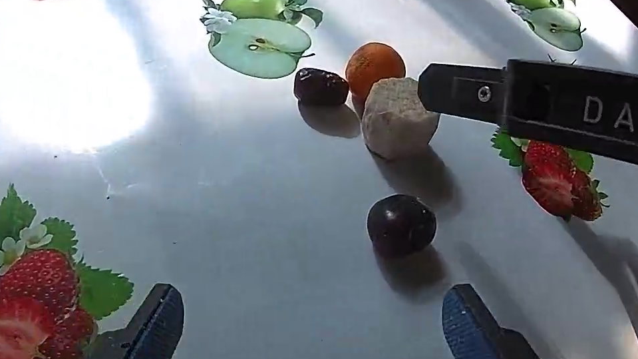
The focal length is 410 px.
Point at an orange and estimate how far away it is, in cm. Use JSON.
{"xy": [372, 61], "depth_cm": 19.1}
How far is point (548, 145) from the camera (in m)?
0.217
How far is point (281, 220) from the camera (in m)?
0.165
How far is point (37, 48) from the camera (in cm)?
20.1
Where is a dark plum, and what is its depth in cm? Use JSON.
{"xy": [402, 224], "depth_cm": 15.0}
